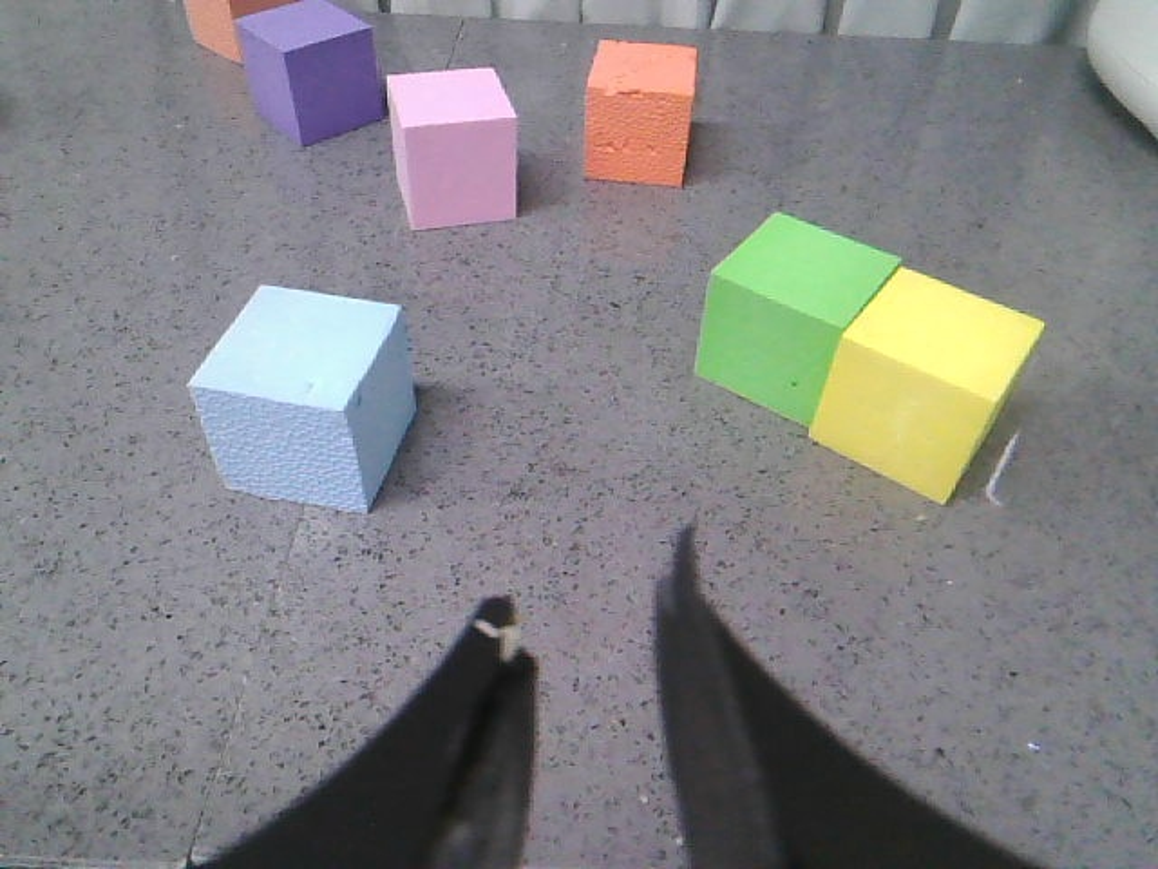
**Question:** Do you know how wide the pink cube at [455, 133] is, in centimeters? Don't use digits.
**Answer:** seven centimetres

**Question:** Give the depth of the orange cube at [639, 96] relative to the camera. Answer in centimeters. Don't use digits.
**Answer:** fifty centimetres

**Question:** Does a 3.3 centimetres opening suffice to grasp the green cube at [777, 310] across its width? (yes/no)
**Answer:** no

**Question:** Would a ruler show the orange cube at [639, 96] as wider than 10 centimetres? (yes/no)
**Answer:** no

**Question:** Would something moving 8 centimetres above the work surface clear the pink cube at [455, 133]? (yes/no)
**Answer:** yes

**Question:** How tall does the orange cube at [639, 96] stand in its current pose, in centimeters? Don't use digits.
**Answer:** six centimetres

